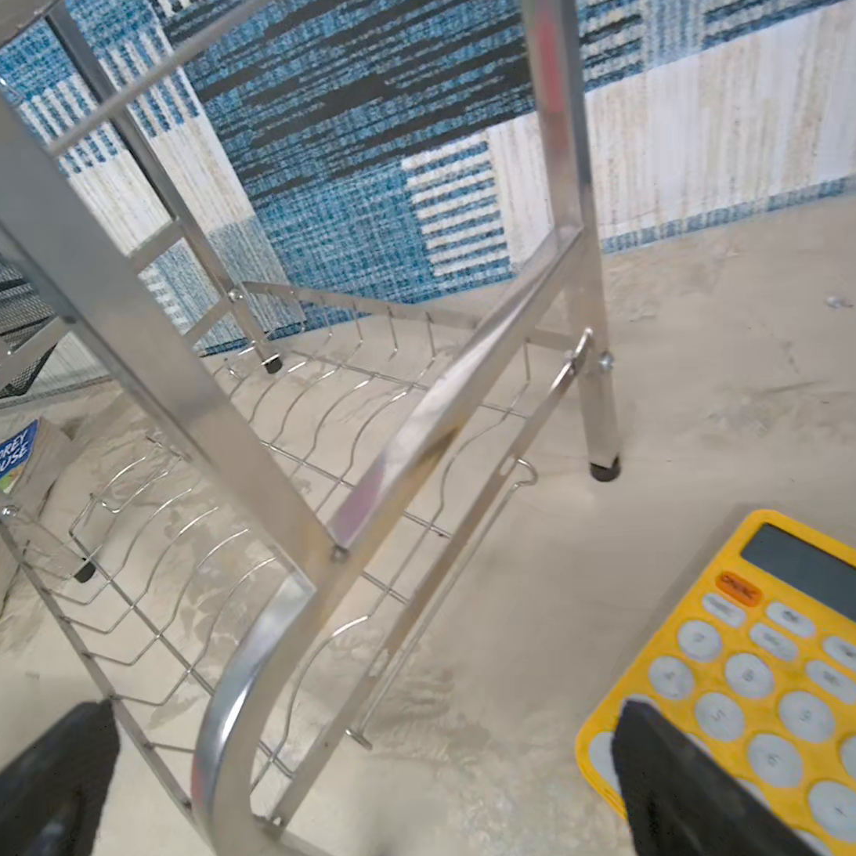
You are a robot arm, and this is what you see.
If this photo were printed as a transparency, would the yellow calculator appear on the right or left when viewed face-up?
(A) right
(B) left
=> (A) right
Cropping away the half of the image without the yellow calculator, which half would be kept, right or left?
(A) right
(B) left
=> (A) right
